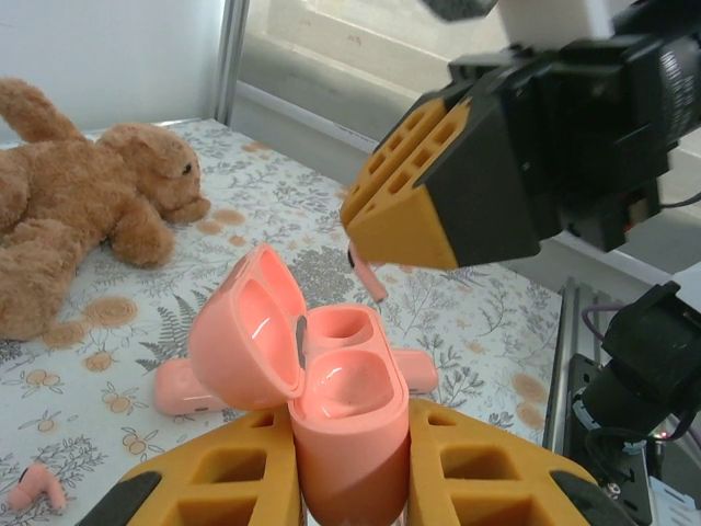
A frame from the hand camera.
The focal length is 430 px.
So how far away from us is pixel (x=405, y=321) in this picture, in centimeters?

Approximately 47.8 cm

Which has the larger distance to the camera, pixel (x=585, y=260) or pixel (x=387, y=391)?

Pixel (x=585, y=260)

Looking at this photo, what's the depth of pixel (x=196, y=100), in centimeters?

Approximately 86.3 cm

